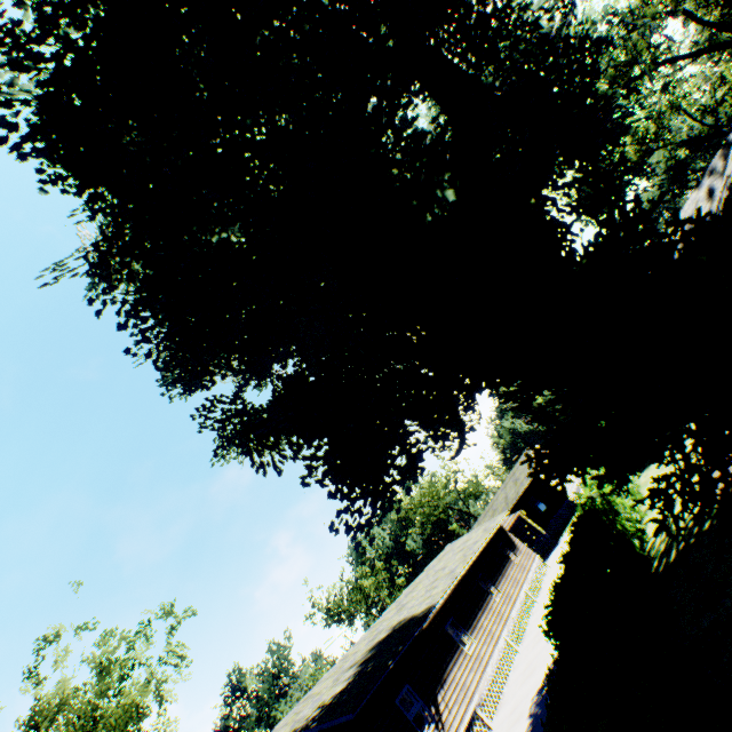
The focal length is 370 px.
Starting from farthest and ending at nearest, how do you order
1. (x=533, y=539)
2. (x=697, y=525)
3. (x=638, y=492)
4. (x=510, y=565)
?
1. (x=533, y=539)
2. (x=510, y=565)
3. (x=638, y=492)
4. (x=697, y=525)

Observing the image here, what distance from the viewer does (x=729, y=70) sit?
127 feet

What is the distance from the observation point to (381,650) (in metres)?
17.1

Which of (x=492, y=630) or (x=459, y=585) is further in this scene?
(x=459, y=585)

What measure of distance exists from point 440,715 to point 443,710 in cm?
24

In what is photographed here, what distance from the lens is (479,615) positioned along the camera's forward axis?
67.8ft

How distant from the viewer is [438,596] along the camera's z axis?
1934cm

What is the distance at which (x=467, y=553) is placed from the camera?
24766 mm

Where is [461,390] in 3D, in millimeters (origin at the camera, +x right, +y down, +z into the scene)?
(3700, 953, 14180)

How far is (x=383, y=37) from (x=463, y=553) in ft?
92.3

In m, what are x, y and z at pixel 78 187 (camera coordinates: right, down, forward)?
(-11.27, -7.01, 14.34)

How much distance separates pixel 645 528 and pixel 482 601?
1119 centimetres

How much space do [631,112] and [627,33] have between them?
5.38m

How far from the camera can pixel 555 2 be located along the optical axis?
14977mm

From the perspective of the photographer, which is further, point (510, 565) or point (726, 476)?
point (510, 565)

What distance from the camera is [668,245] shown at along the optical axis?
1036 cm

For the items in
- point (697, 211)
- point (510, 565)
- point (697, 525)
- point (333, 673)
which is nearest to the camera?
point (697, 211)

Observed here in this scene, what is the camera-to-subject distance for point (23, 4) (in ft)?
31.8

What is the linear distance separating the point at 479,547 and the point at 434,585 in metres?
4.02

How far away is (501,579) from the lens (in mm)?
24203

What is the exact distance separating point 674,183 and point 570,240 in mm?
91758

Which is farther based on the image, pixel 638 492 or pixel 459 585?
pixel 459 585

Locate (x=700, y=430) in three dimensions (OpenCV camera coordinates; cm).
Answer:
(874, 169, 956)
